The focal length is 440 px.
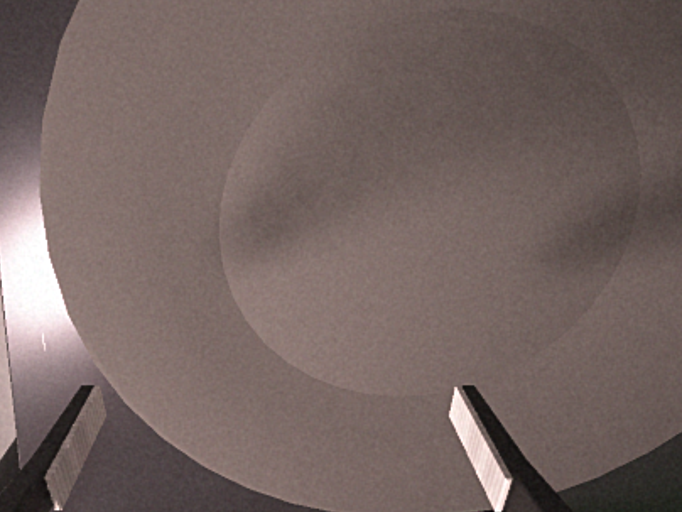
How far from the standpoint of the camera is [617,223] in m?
0.170

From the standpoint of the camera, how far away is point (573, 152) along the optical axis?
0.156 m

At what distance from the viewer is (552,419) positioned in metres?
0.197

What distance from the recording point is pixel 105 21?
106 millimetres

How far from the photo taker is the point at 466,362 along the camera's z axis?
0.624ft

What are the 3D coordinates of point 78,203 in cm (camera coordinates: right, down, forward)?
(-8.3, -1.7, 12.6)

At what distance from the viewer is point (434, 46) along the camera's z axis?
5.36 inches

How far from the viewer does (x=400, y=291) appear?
0.564 ft

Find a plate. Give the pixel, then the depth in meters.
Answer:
(465, 132), 0.149 meters

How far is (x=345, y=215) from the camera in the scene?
15.6 centimetres
